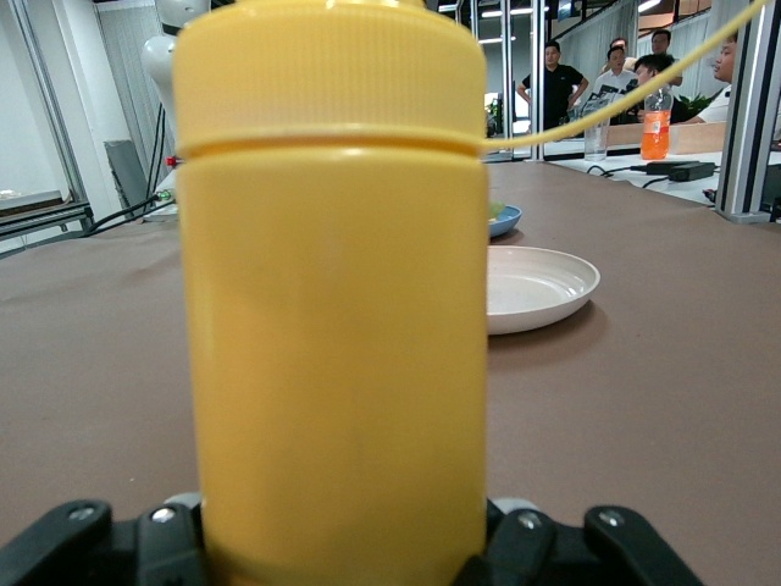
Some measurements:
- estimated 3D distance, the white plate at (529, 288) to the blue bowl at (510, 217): 0.264 m.
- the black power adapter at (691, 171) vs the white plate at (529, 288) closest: The white plate.
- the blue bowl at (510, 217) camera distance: 0.669 m.
